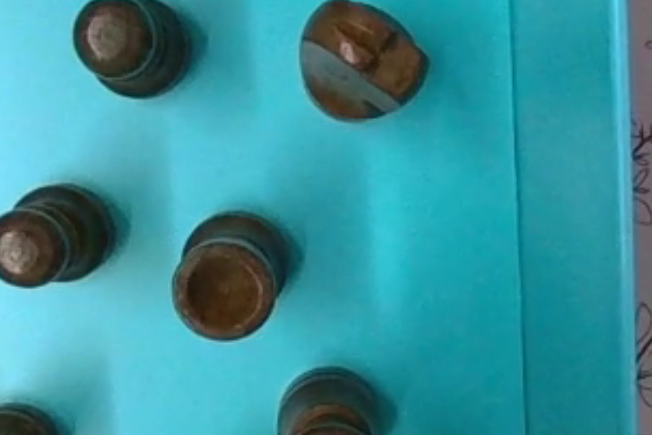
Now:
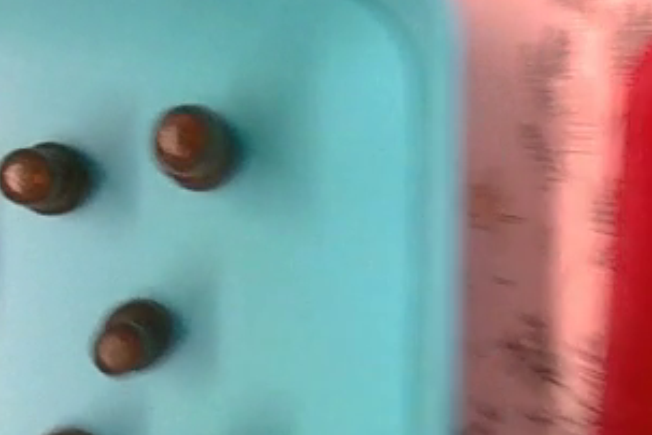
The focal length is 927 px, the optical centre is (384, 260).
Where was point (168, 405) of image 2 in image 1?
[191, 145]
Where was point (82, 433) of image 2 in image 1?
[78, 189]
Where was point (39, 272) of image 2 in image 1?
out of view
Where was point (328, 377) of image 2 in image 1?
hidden
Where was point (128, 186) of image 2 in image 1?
out of view
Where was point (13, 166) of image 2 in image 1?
out of view
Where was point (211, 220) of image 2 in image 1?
out of view
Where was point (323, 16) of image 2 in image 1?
out of view
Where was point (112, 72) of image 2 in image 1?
out of view
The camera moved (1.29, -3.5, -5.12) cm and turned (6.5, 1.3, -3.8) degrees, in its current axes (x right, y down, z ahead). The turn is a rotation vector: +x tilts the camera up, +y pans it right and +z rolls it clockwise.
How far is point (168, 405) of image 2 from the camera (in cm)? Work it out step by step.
In image 1: (191, 145)
Lens distortion: small
With the camera's turn undone = (191, 145) rotated by (-6.5, -1.3, 3.8) degrees = (175, 237)
Disparity in y = 237 - 405 = -168 px
Pixels from centre = 237 - 260 = -23 px
Depth = (focal length × move down - pixels from centre × move ahead) / disparity = (927 × (-3.5) - (-23) × (-5.12)) / (-168) = (-3244.5 - 117.76) / (-168) = -3362.26 / (-168) = 20.0 cm
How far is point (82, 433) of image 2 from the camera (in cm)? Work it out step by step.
In image 1: (78, 189)
Lens distortion: small
With the camera's turn undone = (78, 189) rotated by (-6.5, -1.3, 3.8) degrees = (58, 273)
Disparity in y = 273 - 433 = -160 px
Pixels from centre = 273 - 260 = 13 px
Depth = (focal length × move down - pixels from centre × move ahead) / disparity = (927 × (-3.5) - 13 × (-5.12)) / (-160) = (-3244.5 - (-66.56)) / (-160) = -3177.94 / (-160) = 19.9 cm
